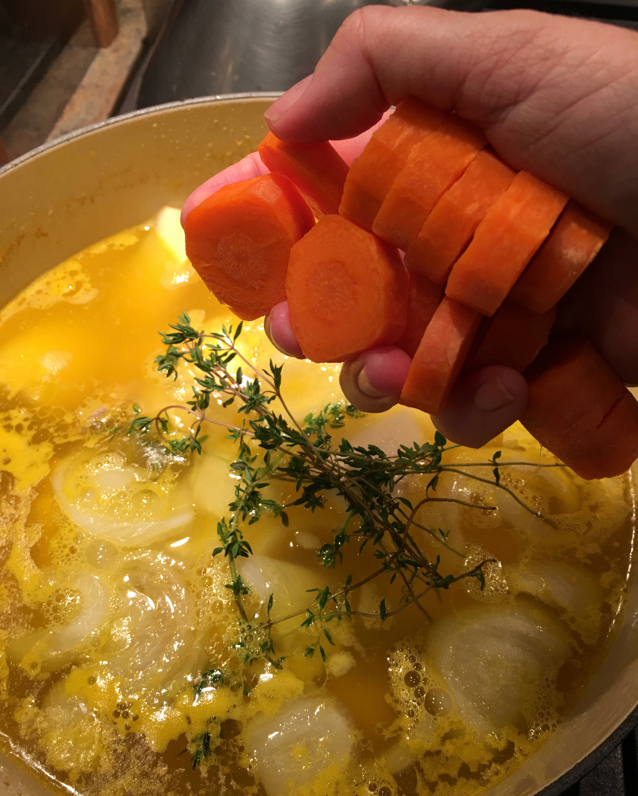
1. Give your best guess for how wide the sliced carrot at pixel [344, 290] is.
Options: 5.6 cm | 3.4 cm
3.4 cm
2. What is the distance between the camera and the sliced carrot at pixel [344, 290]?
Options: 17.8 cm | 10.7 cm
17.8 cm
